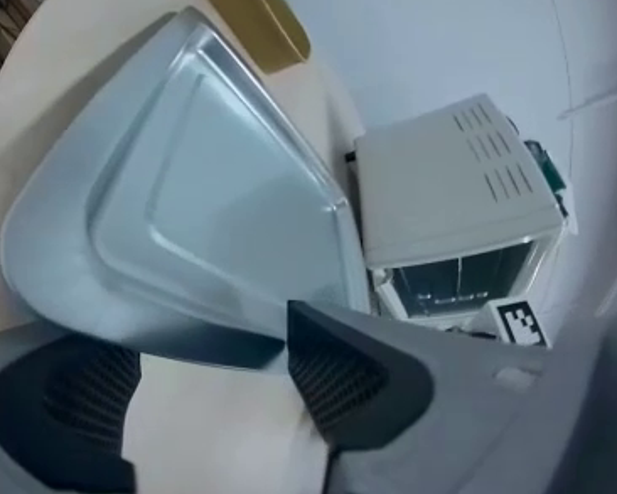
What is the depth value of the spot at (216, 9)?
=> approx. 16.6 centimetres
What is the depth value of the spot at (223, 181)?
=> approx. 12.9 centimetres
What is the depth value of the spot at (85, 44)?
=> approx. 6.3 centimetres
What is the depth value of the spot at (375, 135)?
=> approx. 44.0 centimetres
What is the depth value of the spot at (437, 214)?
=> approx. 33.4 centimetres
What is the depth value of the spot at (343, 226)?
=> approx. 26.7 centimetres
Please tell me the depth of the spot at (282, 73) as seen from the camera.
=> approx. 28.0 centimetres
